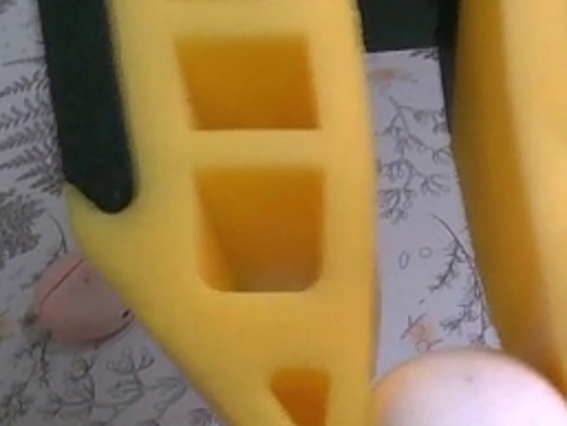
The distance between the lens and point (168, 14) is 7.5 cm.
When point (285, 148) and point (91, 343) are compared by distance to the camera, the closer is point (285, 148).
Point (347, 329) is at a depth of 7.2 cm.
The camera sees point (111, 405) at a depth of 38.5 cm.
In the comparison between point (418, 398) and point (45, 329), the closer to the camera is point (418, 398).
